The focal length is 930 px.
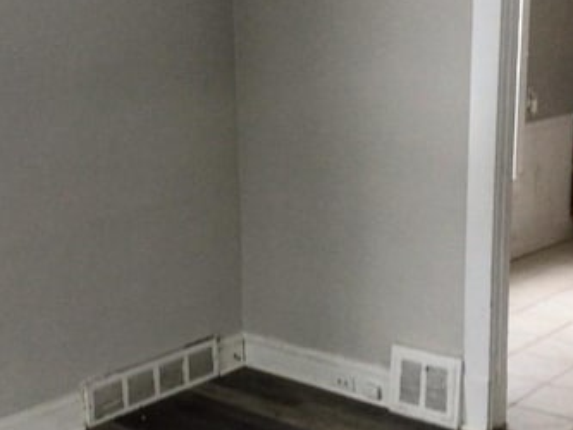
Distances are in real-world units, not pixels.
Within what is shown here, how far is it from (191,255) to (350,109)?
934mm

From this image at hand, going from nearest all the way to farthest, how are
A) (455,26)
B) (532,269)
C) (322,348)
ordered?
(455,26)
(322,348)
(532,269)

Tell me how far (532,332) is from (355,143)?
5.46ft

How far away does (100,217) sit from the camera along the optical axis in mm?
3637

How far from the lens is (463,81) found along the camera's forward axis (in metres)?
3.49

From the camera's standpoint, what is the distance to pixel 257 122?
4140mm

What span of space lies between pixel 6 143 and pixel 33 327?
2.32 feet

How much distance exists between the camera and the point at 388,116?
3.73 meters

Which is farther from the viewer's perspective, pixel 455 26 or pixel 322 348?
pixel 322 348

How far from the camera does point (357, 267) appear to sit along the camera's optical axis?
3.94 metres

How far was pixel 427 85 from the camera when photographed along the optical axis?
359 cm

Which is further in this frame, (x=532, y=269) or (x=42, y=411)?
(x=532, y=269)

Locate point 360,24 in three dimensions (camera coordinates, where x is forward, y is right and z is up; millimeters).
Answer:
(3731, 288, 748)

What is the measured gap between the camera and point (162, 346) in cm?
399

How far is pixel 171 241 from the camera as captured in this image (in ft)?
13.0

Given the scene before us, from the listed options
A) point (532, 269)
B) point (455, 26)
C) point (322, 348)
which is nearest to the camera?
point (455, 26)

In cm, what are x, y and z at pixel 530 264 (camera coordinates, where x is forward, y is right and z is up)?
(624, 159, -32)

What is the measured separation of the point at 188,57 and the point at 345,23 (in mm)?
670

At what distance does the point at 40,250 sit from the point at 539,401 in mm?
2149

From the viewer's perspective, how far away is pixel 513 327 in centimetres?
494

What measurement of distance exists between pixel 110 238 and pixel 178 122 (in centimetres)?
59

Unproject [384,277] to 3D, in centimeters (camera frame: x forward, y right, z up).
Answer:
(385, 40, -26)

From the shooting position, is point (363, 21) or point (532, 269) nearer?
point (363, 21)
